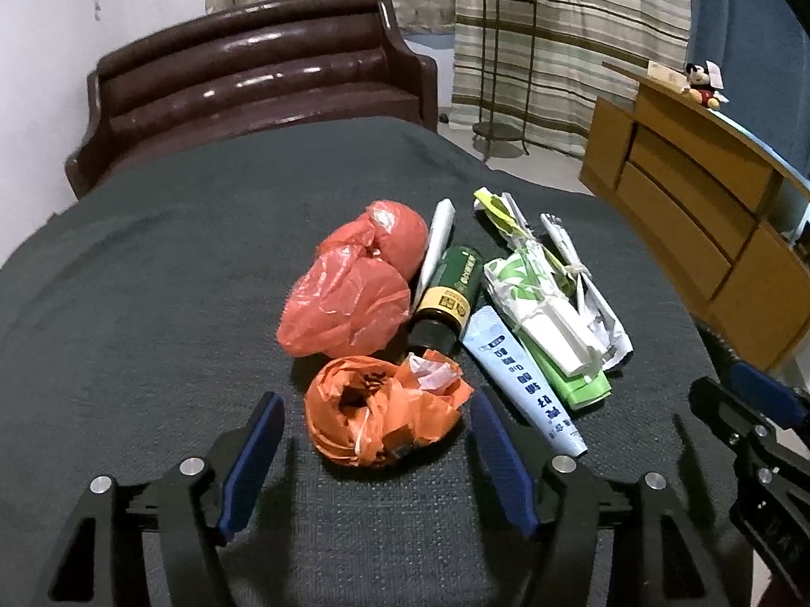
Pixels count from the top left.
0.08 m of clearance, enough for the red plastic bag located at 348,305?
Yes
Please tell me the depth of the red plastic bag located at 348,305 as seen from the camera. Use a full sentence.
The red plastic bag located at 348,305 is at a depth of 0.134 m.
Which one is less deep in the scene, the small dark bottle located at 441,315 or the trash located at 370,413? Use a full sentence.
Of the small dark bottle located at 441,315 and the trash located at 370,413, the shallower in depth is the trash.
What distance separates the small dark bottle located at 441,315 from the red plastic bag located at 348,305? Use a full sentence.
Taking depth into account, the small dark bottle located at 441,315 and the red plastic bag located at 348,305 are 0.041 m apart.
